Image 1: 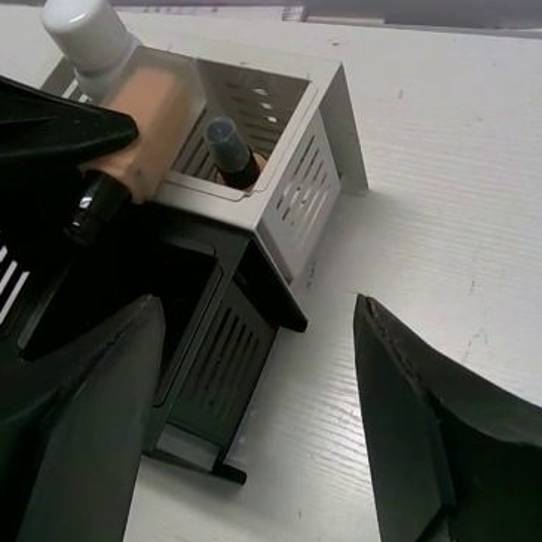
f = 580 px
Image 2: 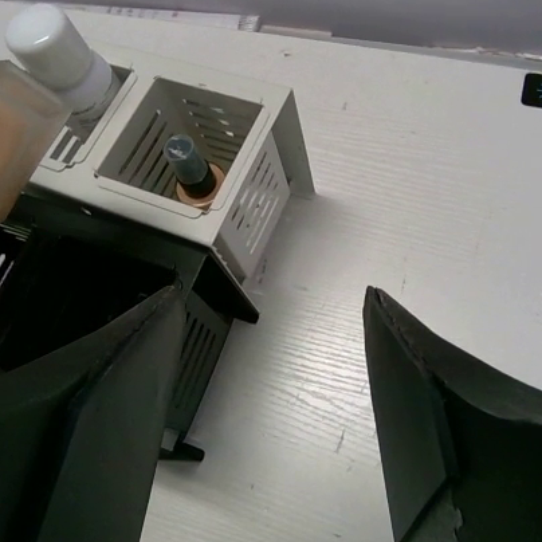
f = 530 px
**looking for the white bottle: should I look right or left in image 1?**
Left.

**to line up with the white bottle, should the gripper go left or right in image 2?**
Left.

